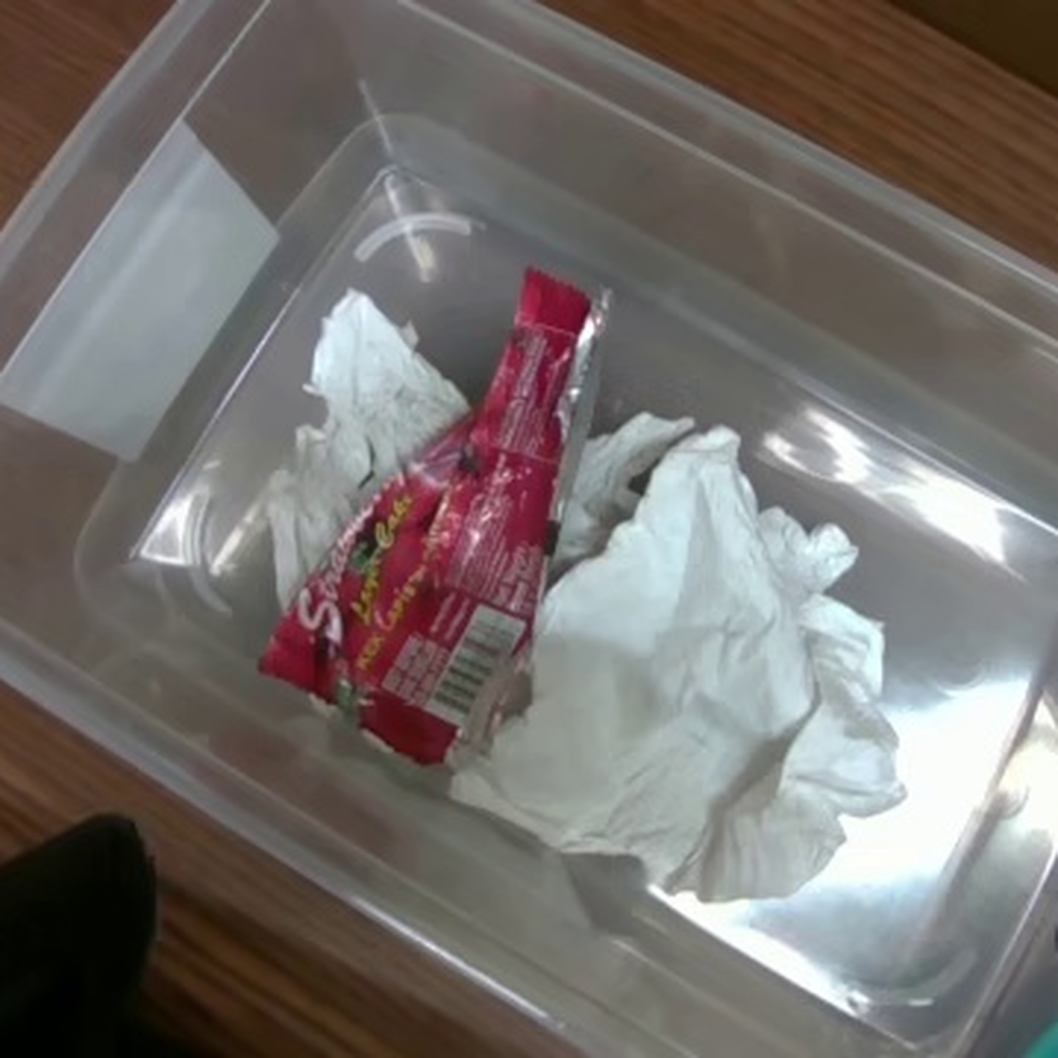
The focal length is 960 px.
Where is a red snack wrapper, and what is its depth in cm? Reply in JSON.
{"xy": [409, 621], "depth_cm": 26.5}
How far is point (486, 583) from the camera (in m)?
0.265
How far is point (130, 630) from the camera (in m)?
0.290
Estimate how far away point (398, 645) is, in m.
0.263
